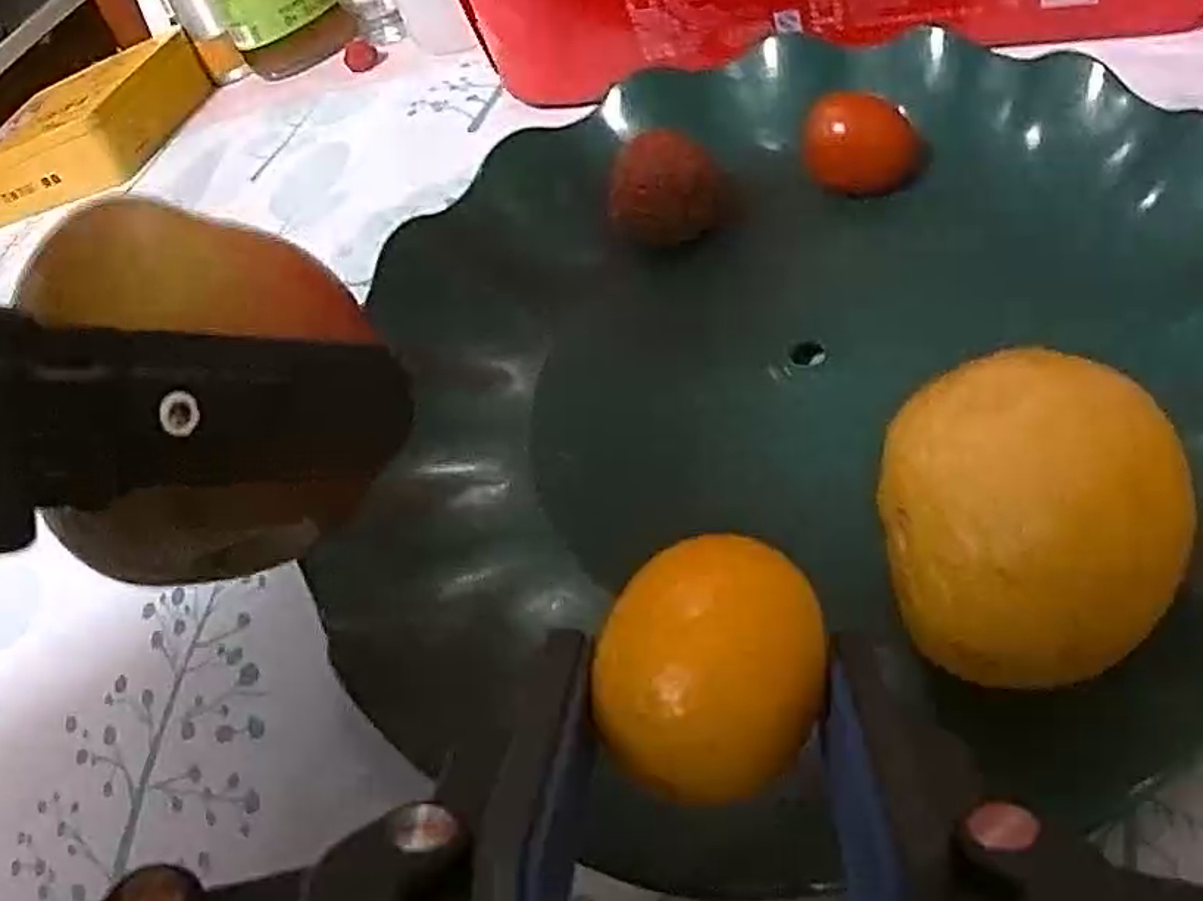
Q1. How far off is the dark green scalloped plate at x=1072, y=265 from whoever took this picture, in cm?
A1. Maybe 20.5 cm.

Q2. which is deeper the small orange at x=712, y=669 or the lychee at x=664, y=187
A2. Probably the lychee.

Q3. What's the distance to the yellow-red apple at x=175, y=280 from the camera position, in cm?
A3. That's 10.6 cm.

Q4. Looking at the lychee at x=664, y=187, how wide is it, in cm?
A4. 3.3 cm, roughly.

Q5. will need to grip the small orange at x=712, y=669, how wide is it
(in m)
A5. 0.029 m or so.

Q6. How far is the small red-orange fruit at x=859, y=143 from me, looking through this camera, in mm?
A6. Maybe 225 mm.

